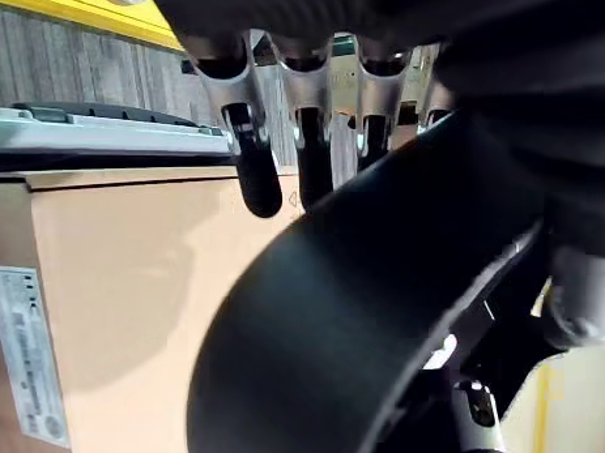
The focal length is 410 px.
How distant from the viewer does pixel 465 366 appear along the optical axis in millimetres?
200

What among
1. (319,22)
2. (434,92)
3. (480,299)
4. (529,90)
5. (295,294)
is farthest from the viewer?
(480,299)

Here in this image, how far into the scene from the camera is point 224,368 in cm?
11.6

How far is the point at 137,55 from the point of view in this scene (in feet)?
3.192

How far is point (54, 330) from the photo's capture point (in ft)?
0.851

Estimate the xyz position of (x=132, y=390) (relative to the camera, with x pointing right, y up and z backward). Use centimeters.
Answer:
(-11.9, -11.7, -30.0)

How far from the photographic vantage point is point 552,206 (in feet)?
0.266

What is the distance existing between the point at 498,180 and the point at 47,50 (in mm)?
949

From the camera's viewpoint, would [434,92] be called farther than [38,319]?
No

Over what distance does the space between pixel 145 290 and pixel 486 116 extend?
0.930 ft

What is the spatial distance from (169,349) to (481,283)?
28.7 cm

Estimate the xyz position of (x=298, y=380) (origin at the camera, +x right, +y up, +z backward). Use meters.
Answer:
(-0.001, -0.037, -0.097)

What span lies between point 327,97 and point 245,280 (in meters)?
0.066

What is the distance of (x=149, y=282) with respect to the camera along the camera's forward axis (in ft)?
1.009

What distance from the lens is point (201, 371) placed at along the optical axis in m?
0.126

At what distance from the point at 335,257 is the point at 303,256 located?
0.40 inches

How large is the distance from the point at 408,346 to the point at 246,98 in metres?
0.082

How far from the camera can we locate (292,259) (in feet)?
0.375

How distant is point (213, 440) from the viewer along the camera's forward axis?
117 millimetres

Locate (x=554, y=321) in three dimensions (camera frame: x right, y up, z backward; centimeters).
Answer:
(7.0, -2.6, -10.6)

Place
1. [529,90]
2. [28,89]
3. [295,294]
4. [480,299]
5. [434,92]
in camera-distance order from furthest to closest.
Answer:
[28,89]
[480,299]
[434,92]
[295,294]
[529,90]

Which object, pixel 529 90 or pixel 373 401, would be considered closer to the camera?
pixel 529 90

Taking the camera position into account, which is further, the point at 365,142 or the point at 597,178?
the point at 365,142
